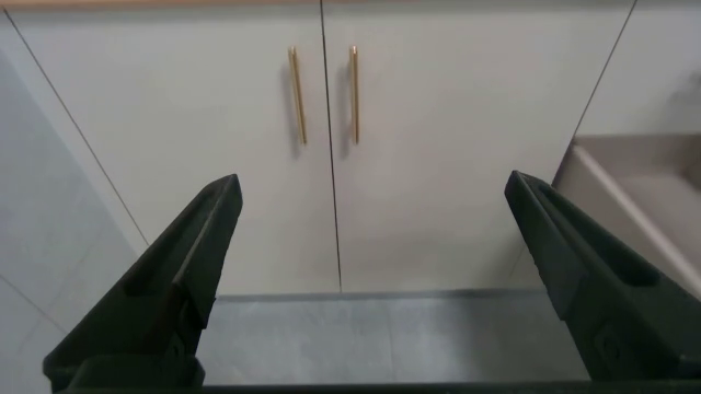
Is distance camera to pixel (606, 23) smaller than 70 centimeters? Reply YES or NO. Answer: YES.
